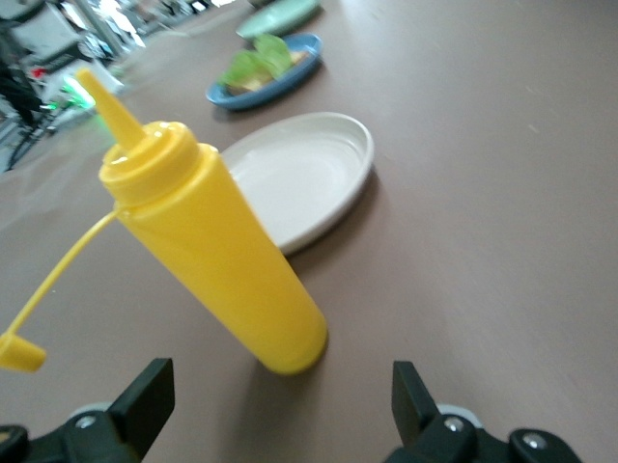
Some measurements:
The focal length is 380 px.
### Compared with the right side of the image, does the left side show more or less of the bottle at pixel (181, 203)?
more

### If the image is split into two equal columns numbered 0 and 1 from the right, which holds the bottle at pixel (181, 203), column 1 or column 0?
column 1

